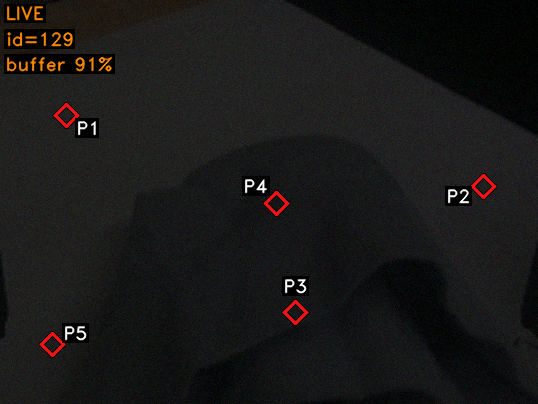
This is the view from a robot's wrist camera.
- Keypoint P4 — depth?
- 20.1 cm.
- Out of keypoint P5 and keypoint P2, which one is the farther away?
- Keypoint P2.
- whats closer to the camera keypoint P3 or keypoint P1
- Keypoint P3.
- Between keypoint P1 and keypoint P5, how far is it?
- 16.9 cm.
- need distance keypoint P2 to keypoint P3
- 27.1 cm.
